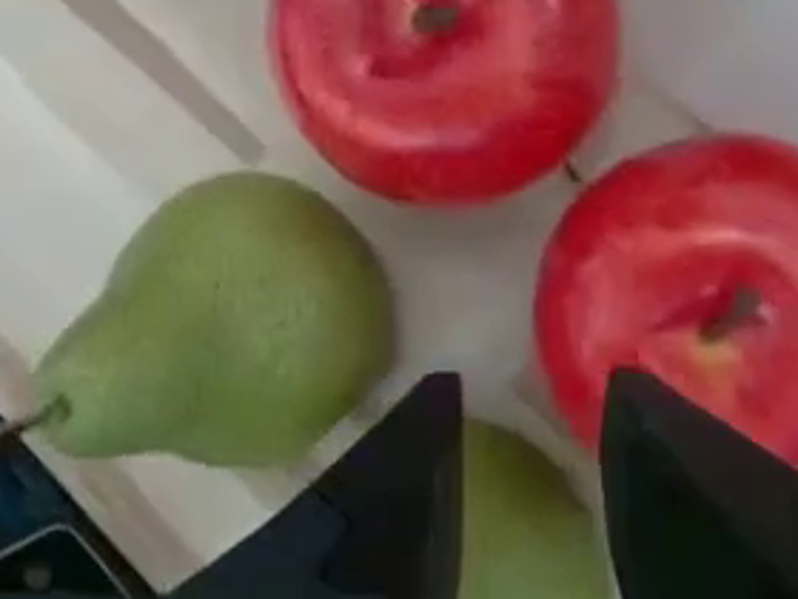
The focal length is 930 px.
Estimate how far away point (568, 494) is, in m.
0.24
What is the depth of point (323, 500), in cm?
7.3
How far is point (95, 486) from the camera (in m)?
0.32
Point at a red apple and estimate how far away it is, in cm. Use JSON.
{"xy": [443, 24], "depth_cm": 18.8}
